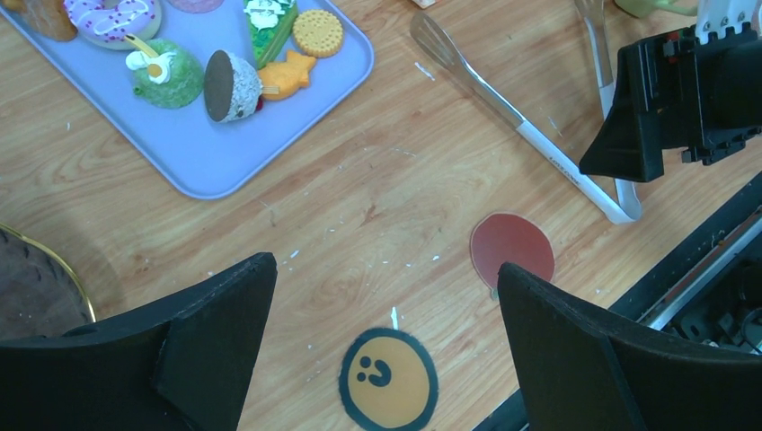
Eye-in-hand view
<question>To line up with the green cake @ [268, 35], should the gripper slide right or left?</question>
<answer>left</answer>
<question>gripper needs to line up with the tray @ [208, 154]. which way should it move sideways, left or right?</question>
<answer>left</answer>
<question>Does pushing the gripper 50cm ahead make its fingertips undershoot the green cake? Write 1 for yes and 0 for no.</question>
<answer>0</answer>
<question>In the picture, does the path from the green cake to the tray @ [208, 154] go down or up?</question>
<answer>down</answer>
